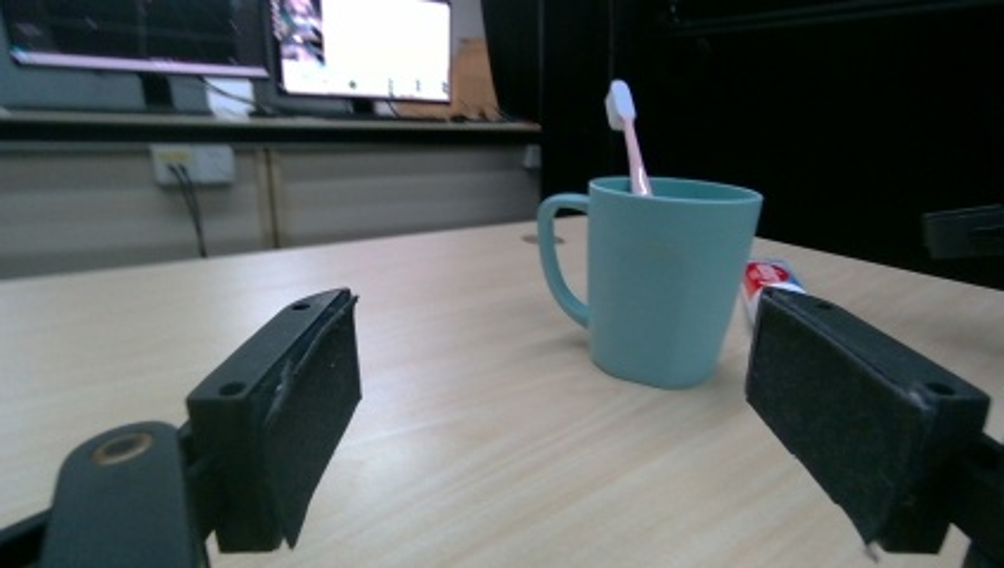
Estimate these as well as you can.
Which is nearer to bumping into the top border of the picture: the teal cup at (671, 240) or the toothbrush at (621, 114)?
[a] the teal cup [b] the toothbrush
[b]
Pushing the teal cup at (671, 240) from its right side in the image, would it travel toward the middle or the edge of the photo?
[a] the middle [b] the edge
[a]
